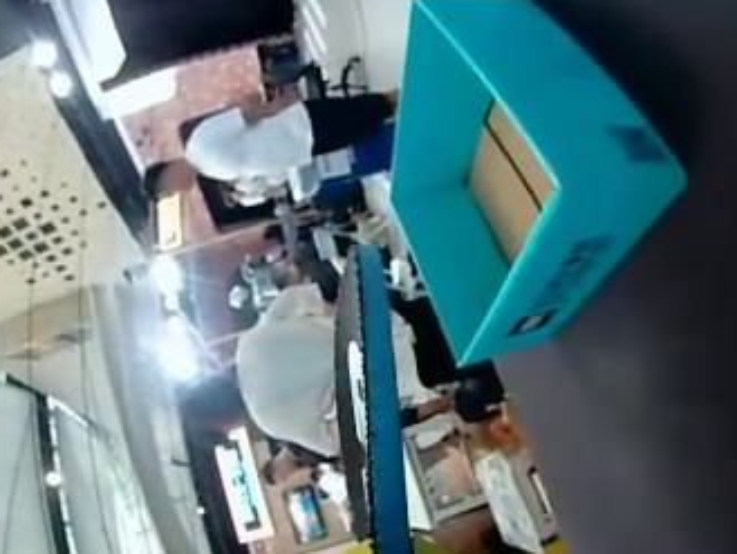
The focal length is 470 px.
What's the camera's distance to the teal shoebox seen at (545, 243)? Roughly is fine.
Around 0.4 metres.
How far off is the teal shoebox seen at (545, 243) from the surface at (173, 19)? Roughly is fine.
Around 6.8 metres.
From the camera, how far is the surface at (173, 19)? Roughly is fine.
Around 5.4 metres.
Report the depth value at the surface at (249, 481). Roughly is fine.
Around 6.8 metres.
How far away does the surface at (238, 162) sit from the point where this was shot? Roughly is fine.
Around 2.1 metres.
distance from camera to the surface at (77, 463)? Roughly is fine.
Around 5.1 metres.
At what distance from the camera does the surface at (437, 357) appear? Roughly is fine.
Around 1.6 metres.
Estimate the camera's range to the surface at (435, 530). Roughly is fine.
Around 2.3 metres.
